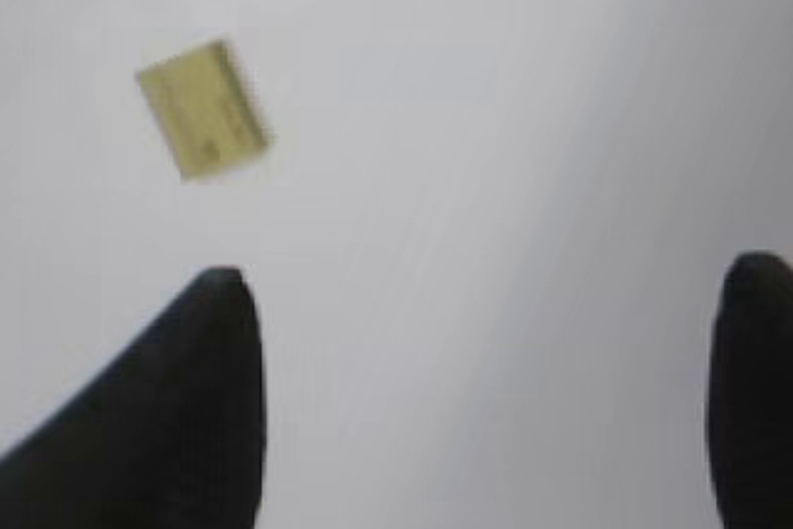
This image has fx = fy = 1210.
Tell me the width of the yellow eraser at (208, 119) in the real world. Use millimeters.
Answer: 24 mm
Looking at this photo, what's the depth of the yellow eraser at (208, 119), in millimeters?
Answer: 312 mm
